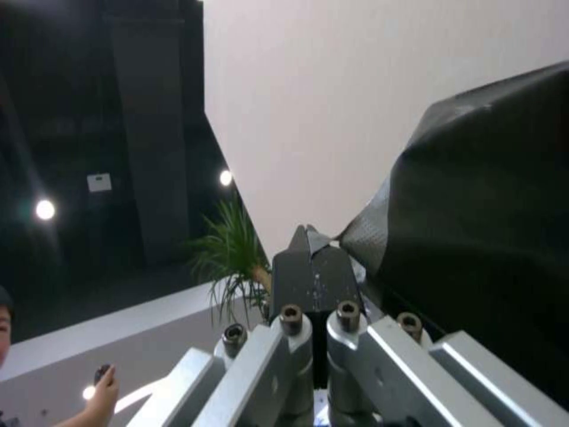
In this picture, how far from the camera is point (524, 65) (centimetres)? Approximately 27.1 cm
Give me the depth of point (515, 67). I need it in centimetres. Approximately 27.8 cm
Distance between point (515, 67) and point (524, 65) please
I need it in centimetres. Approximately 0.8 cm
